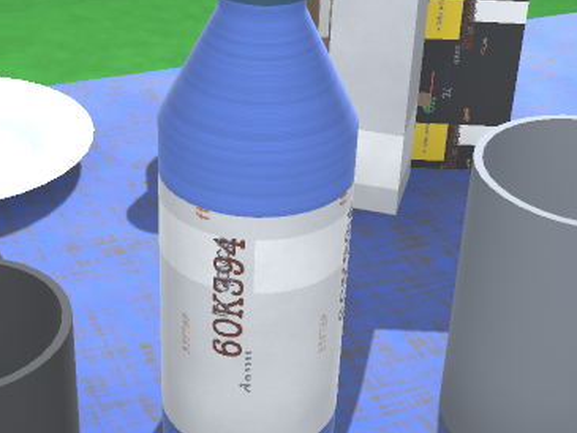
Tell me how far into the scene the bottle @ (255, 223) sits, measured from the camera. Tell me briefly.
Close to 34.5 cm.

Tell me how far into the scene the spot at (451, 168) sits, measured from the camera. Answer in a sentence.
It's 60.0 cm away.

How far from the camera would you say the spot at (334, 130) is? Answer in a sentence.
The camera is 34.4 cm from the spot at (334, 130).

